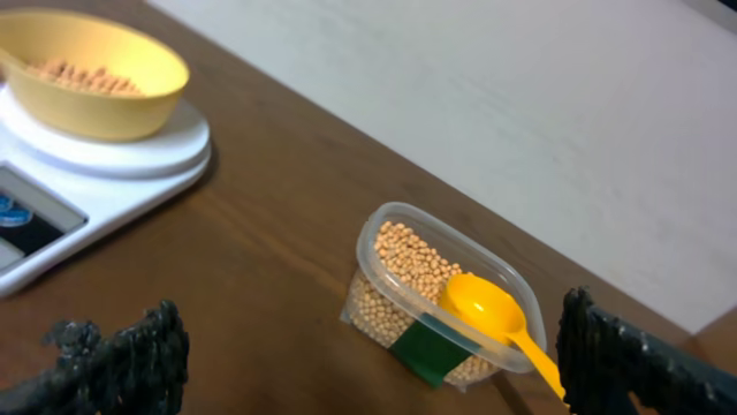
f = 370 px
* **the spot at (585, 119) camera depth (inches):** 21
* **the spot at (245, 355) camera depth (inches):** 9
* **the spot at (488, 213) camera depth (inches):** 24
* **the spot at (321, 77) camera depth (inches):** 23
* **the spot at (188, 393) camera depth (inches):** 8
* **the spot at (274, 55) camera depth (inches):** 23
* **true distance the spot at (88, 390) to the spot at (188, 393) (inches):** 7
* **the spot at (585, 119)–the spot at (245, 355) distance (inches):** 21
